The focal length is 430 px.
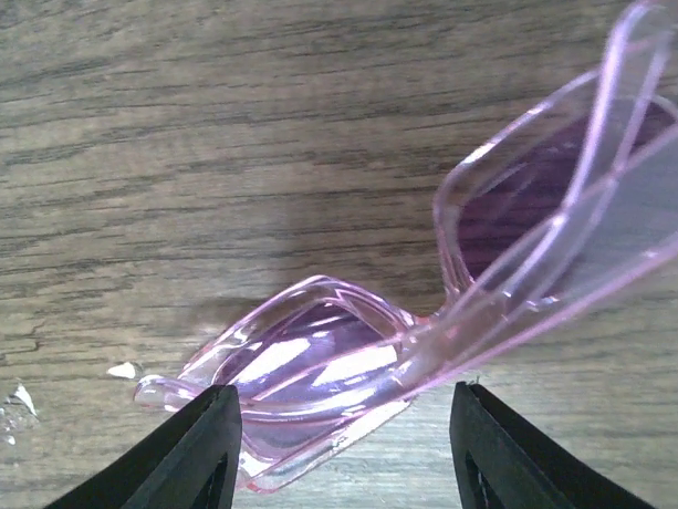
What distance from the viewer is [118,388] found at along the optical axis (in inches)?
5.00

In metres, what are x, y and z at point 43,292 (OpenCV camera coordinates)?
(-0.084, 0.011, 0.122)

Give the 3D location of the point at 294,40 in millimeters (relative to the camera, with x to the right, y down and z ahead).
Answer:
(-10, -48, 96)

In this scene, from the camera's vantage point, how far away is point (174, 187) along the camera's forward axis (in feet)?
0.36

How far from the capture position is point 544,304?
0.10 m

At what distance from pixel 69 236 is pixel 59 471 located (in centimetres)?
8.1

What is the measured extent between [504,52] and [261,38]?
0.176 ft

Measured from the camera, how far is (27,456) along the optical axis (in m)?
0.14

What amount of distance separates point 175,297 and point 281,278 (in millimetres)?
31

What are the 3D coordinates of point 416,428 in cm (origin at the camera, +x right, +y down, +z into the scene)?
(2.1, 4.8, 11.8)

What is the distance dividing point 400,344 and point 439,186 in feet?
0.13

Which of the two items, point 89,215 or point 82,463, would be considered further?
point 82,463

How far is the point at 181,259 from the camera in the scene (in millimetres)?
114

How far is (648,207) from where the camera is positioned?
0.316 ft

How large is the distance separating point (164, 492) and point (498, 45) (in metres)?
0.10

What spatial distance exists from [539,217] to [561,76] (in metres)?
0.03

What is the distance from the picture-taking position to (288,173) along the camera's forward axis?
10.4 cm

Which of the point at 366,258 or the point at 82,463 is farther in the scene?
the point at 82,463

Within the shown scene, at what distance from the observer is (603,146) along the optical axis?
94 mm

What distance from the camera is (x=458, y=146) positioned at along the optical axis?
3.84 inches

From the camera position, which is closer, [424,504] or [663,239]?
[663,239]
